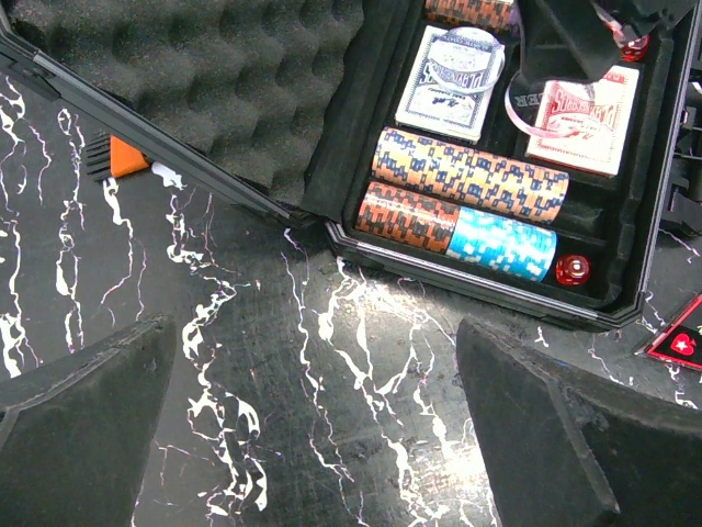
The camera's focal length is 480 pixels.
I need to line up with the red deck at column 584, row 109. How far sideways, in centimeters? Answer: It comes to 20 cm right.
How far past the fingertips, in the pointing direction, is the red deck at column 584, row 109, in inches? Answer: The red deck at column 584, row 109: 9 in.
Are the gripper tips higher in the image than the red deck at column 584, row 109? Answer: No.
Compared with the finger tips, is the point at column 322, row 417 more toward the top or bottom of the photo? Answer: The point at column 322, row 417 is closer to the bottom edge than the finger tips.
